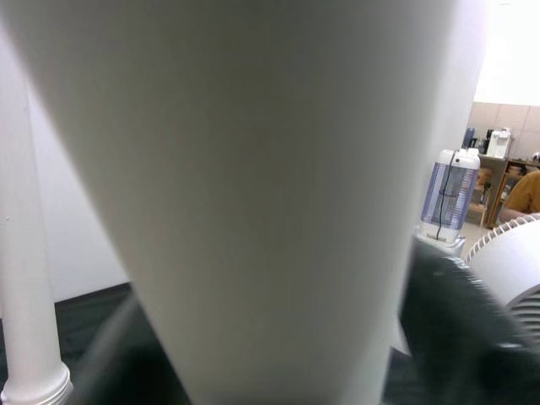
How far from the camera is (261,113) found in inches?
2.06

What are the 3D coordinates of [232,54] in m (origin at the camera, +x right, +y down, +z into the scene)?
(-0.005, -0.020, 0.049)

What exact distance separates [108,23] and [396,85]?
43mm

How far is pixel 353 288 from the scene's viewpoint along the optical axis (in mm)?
71

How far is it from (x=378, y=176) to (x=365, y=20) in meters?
0.025

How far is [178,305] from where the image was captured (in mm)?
67

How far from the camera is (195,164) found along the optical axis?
5.4 centimetres

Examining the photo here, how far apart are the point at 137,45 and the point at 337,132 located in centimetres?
3.2

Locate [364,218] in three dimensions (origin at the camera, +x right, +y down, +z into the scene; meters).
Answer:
(0.017, 0.003, 0.064)

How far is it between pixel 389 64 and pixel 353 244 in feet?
0.104

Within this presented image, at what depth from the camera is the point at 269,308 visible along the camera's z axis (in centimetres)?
6.7

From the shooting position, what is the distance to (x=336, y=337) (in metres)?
0.075

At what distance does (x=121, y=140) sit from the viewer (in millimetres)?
55

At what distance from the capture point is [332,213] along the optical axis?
6.1cm

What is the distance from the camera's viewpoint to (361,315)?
0.075m

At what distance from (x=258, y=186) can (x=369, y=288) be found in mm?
35

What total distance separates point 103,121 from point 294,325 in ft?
0.170

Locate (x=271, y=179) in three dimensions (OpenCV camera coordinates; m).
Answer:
(0.000, -0.003, 0.056)
